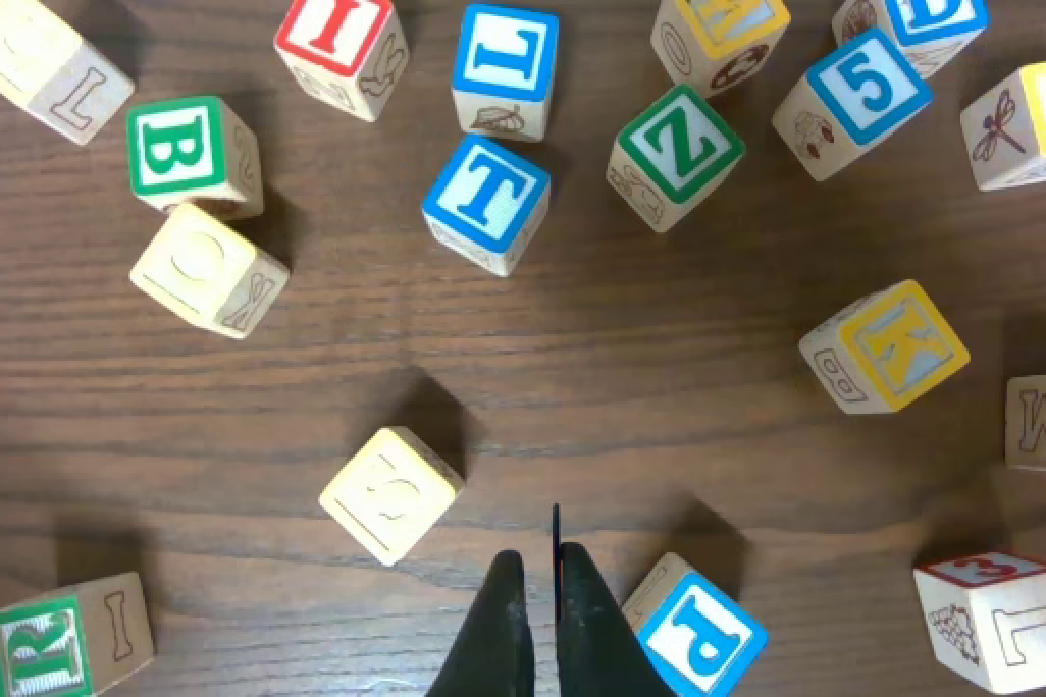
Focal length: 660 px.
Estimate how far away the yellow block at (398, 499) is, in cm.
19.2
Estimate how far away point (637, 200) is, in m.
0.223
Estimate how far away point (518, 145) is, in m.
0.235
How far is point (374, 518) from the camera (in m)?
0.192
